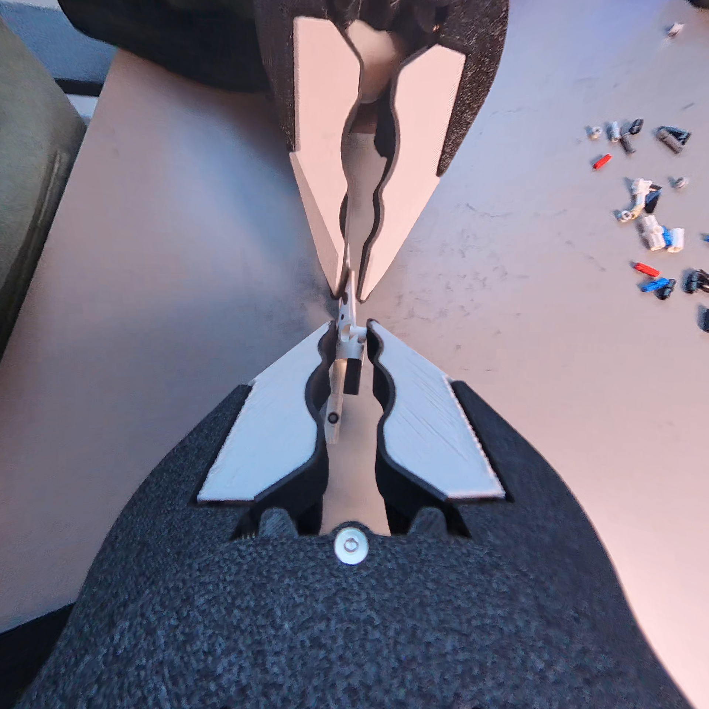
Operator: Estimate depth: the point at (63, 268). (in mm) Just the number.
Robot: 176
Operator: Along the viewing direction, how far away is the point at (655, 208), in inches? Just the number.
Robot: 8.8
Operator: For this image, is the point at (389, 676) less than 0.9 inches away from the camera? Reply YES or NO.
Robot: NO
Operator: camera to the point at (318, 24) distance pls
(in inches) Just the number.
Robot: 4.2
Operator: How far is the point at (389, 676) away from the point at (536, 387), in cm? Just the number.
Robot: 18.0
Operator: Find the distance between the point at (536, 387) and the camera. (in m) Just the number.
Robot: 0.182
